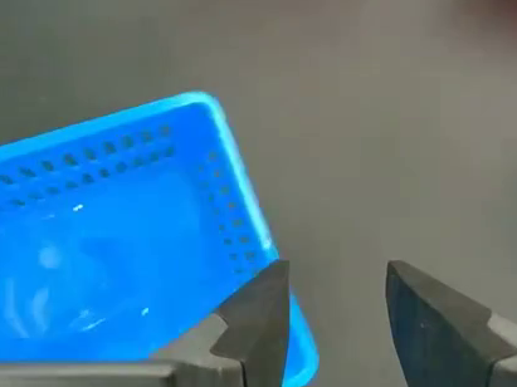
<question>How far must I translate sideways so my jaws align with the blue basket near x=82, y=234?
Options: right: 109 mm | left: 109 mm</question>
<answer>left: 109 mm</answer>
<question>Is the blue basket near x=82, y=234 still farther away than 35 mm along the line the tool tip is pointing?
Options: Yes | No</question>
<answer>Yes</answer>
